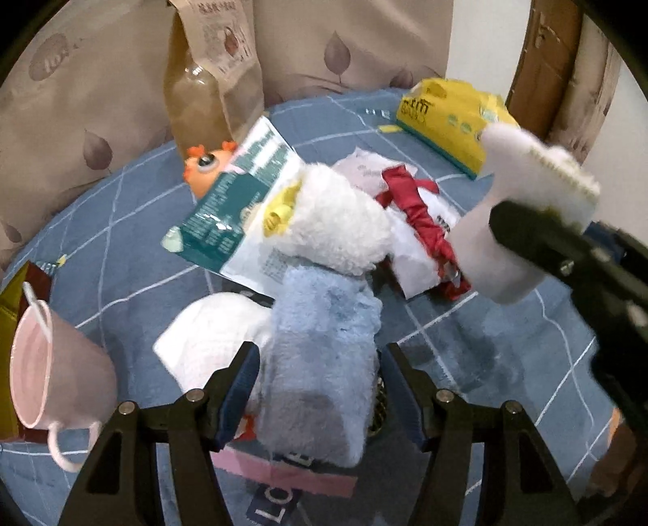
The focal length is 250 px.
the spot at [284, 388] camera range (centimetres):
8.3
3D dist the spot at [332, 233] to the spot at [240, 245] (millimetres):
56
